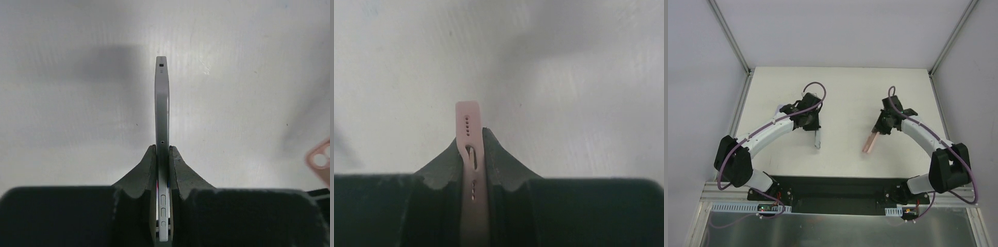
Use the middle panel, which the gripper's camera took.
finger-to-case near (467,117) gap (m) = 0.03
